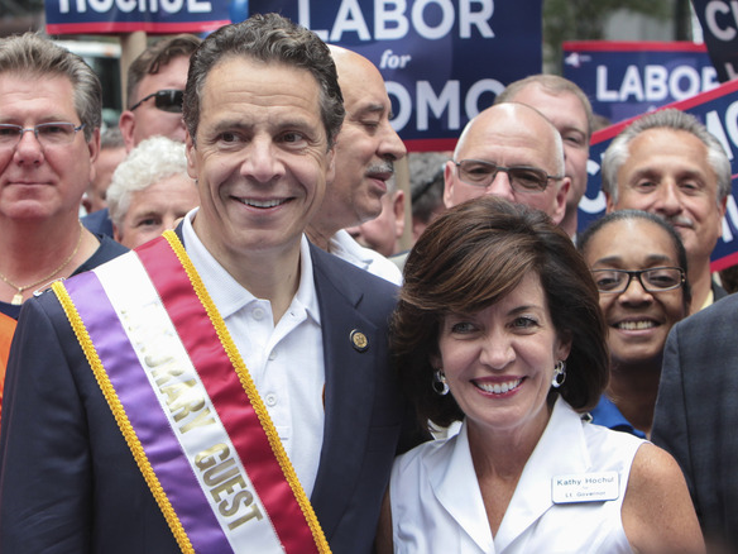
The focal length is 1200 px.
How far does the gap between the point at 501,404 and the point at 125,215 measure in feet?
7.29

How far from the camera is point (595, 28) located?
19536mm

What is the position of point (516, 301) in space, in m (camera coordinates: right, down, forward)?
(0.35, 0.06, 2.90)

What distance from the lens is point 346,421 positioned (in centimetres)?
275

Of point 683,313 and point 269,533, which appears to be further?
point 683,313

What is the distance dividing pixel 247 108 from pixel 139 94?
2979mm

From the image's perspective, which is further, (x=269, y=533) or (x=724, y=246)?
(x=724, y=246)

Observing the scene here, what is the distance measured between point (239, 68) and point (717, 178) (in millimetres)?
2650

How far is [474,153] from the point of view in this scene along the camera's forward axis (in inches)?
172

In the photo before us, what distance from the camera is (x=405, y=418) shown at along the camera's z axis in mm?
3044

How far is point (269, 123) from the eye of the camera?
272 centimetres

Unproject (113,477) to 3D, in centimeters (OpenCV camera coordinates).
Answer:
(-55, 43, 257)

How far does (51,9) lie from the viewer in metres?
5.83

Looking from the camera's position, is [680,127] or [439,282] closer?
[439,282]

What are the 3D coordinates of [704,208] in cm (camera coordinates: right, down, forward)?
(130, -27, 470)

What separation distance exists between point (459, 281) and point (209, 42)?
2.68ft

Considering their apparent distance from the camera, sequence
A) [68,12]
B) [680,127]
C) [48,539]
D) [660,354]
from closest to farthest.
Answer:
[48,539] → [660,354] → [680,127] → [68,12]

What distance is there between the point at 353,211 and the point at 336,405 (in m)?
1.27

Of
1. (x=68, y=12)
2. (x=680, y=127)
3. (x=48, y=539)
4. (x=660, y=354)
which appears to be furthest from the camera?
(x=68, y=12)

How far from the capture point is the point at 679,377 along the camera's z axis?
10.2 feet

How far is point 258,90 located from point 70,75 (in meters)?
1.50

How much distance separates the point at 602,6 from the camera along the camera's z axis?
19.1m

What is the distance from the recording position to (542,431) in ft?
9.83
